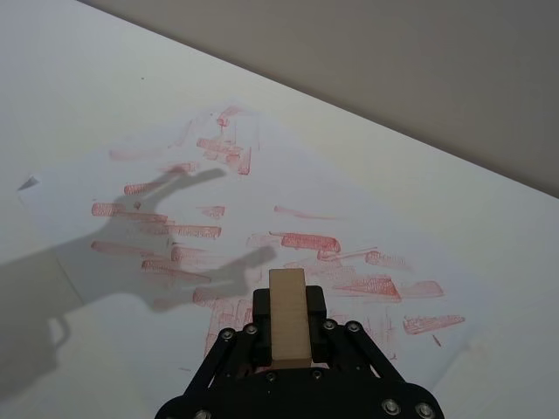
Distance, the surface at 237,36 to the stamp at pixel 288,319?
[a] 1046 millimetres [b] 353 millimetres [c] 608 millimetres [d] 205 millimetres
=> [b] 353 millimetres
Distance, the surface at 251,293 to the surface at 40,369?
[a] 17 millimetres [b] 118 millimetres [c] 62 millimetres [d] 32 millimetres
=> [b] 118 millimetres
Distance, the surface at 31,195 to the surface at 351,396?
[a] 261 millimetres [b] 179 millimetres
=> [a] 261 millimetres
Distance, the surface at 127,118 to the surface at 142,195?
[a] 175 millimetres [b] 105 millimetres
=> [b] 105 millimetres
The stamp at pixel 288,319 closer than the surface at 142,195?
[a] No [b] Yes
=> [b] Yes
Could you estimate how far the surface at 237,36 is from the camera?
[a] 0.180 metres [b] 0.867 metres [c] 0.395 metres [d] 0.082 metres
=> [c] 0.395 metres
